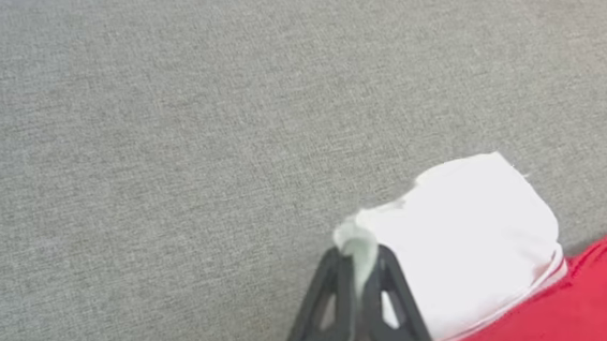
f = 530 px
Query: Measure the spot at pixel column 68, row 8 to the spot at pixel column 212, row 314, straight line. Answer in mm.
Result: Somewhere around 192 mm.
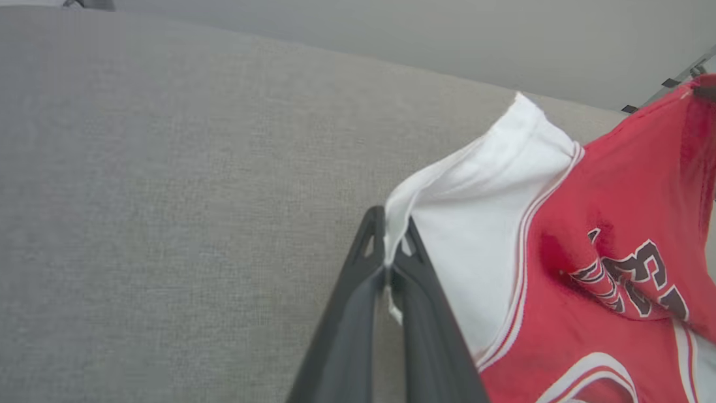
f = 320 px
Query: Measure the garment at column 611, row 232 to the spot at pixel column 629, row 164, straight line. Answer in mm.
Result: Somewhere around 60 mm.
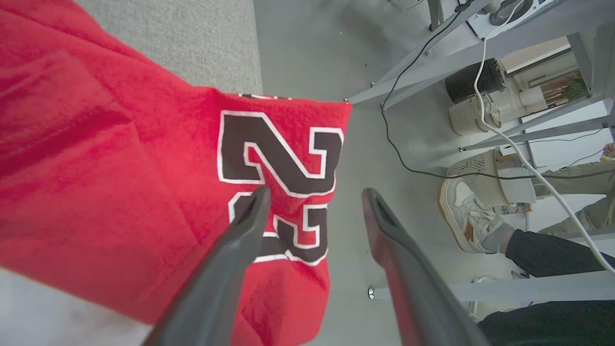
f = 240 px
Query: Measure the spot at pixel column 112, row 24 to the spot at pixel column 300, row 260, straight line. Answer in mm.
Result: Somewhere around 184 mm.
